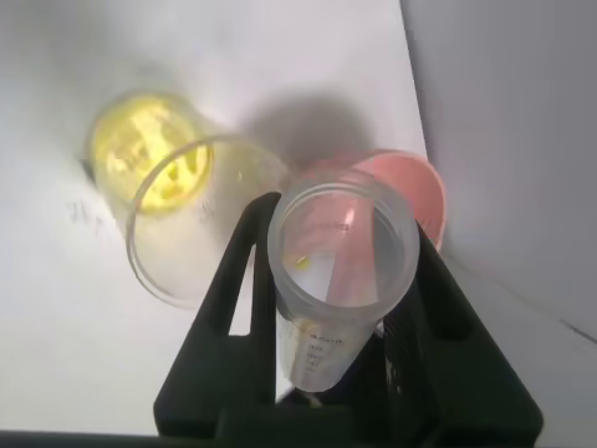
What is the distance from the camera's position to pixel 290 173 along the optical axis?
30.2 cm

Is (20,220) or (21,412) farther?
(21,412)

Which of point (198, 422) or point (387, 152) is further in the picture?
point (387, 152)

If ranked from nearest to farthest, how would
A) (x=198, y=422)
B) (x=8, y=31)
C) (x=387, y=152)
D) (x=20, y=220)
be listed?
(x=198, y=422) < (x=8, y=31) < (x=20, y=220) < (x=387, y=152)

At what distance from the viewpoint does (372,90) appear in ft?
1.037

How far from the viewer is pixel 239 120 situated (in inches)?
10.45

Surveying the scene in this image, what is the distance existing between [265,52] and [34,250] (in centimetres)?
18.3

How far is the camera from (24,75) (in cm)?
19.4

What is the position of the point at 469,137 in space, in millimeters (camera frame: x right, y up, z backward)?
(139, 70, -331)

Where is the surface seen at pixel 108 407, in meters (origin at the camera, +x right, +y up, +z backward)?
(-0.145, -0.140, -0.302)

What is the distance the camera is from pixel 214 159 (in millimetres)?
264

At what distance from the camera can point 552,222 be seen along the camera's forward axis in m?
0.316

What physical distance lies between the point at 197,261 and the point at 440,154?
236 millimetres

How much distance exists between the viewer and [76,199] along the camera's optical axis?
0.229 metres

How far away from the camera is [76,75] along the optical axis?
20.6 centimetres

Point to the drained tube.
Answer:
(332, 279)

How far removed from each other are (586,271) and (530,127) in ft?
0.437

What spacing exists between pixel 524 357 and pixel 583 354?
0.296ft
